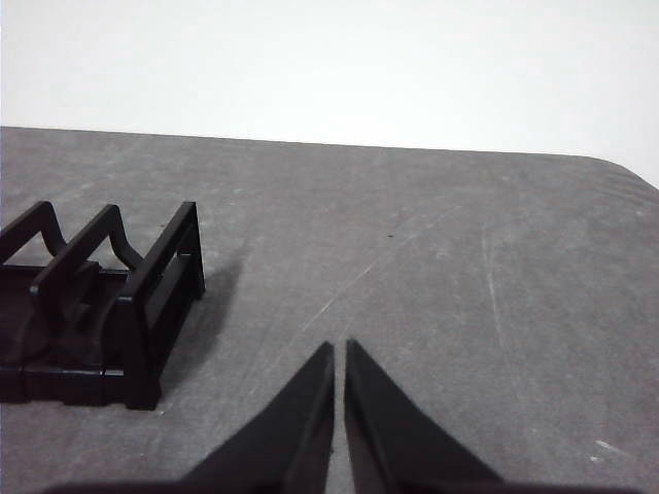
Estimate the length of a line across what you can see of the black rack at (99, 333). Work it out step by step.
True size ≈ 12.6 cm
Opposite edges: (102, 209), (102, 403)
Size in the image = 403 − 209 = 194 px
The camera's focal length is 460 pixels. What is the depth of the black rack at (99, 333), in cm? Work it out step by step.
Distance = focal length × true size ÷ size in the image = 460 × 12.6 ÷ 194 = 29.9 cm
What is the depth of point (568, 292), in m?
0.40
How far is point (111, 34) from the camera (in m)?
0.64
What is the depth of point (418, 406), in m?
0.28
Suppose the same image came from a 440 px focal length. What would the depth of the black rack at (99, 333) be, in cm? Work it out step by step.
Distance = focal length × true size ÷ size in the image = 440 × 12.6 ÷ 194 = 28.6 cm
